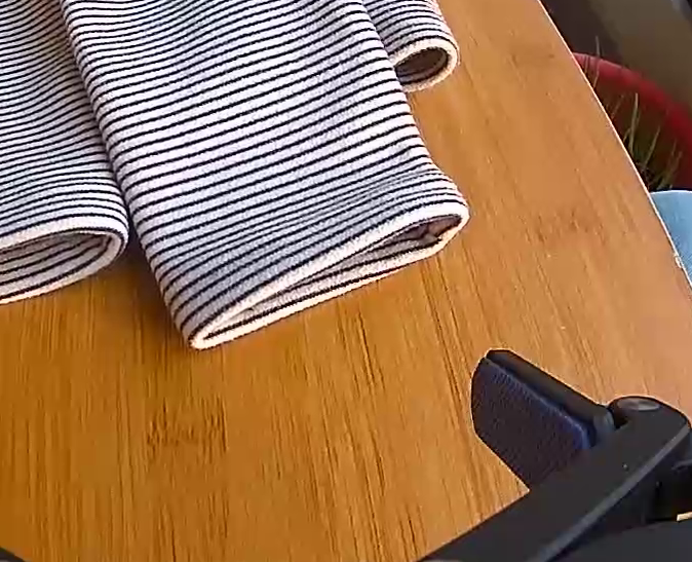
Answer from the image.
### Where along the depth axis is pixel <309, 507>, counting from the camera?
(a) 43 cm
(b) 23 cm
b

### How much is the distance from pixel <184, 362> to pixel <489, 67>?
(a) 40 cm
(b) 19 cm
(c) 82 cm
(d) 9 cm
b

### How much is the distance from pixel <524, 49> to pixel <309, 507>?
(a) 23 cm
(b) 5 cm
(c) 14 cm
(d) 9 cm
a

### how about pixel <489, 67>, is it farther than 20 cm from the camera
(a) No
(b) Yes
b

